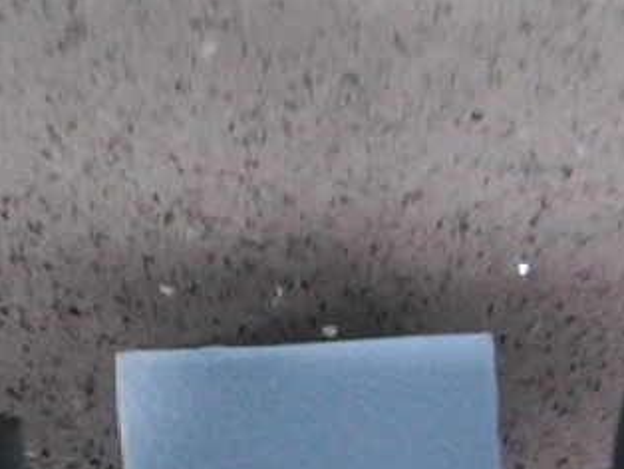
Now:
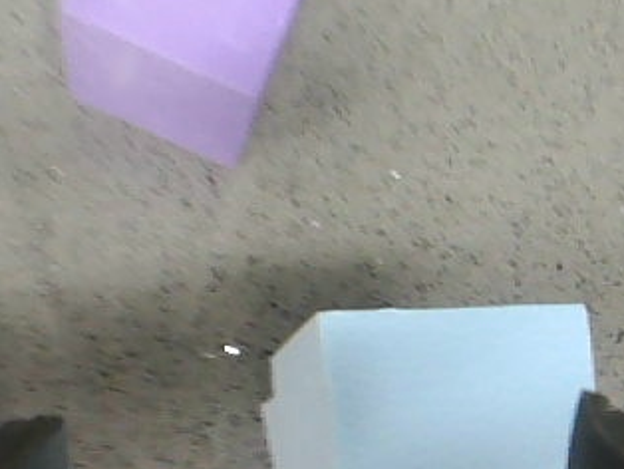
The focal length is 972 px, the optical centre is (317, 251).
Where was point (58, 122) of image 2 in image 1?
out of view
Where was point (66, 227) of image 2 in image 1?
out of view
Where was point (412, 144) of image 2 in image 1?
out of view
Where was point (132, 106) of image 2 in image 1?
out of view
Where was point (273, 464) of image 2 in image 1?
out of view
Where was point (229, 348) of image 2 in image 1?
out of view
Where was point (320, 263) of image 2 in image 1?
out of view
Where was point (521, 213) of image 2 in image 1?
out of view
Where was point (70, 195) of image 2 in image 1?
out of view
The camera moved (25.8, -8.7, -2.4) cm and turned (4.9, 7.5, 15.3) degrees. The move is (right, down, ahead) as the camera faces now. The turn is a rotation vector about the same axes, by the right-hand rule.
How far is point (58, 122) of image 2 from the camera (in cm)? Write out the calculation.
Match in image 1: out of view, so can't triangulate
Estimated depth: about 32.3 cm
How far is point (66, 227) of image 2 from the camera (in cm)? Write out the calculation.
Match in image 1: out of view, so can't triangulate
Estimated depth: about 31.5 cm
